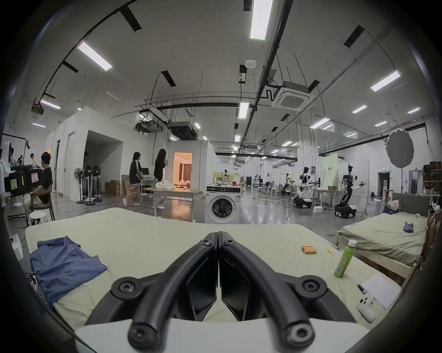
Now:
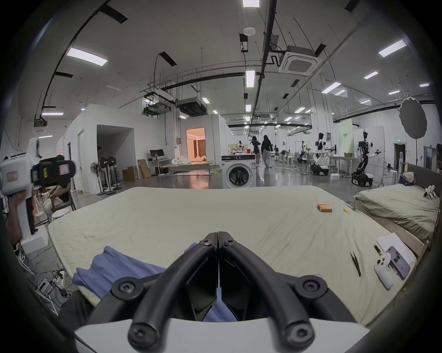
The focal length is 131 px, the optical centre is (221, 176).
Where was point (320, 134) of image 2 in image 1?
[305, 168]
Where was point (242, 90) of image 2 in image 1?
[234, 120]
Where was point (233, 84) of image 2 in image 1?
[226, 114]
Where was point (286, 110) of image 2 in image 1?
[273, 143]
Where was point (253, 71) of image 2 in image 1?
[247, 103]
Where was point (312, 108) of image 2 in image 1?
[299, 142]
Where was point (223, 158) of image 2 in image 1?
[208, 188]
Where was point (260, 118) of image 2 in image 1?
[248, 148]
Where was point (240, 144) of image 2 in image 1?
[225, 173]
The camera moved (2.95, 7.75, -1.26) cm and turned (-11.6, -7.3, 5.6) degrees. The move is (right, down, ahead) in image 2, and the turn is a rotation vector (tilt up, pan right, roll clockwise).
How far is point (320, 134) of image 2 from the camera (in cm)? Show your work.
Same point in image 1: (305, 168)
Lens distortion: too large to triangulate
Depth by eye: about 376.9 cm
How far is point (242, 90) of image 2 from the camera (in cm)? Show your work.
Same point in image 1: (234, 120)
Lens distortion: too large to triangulate
Depth by eye: about 770.8 cm
